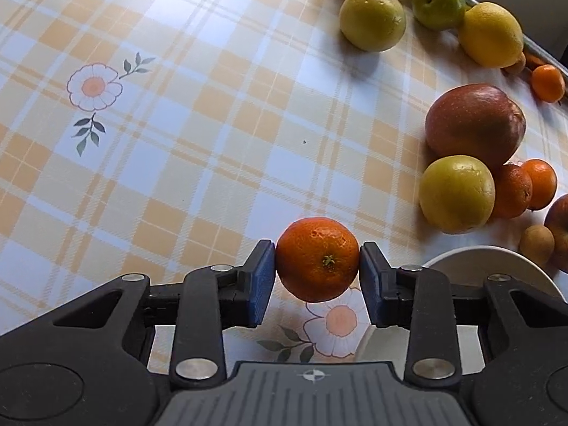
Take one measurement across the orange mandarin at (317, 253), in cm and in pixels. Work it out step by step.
Real size ≈ 3.2 cm
Endpoints: (317, 216), (317, 302)
Size in the image = 302 - 216 = 86 px
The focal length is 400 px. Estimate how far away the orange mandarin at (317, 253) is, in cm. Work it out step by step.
Depth = focal length × real size / size in the image = 400 × 3.2 / 86 = 14.9 cm
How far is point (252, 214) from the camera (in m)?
0.201
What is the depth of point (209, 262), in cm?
18.2
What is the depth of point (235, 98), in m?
0.228
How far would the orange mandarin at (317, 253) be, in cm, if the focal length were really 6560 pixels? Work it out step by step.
Depth = focal length × real size / size in the image = 6560 × 3.2 / 86 = 244.1 cm
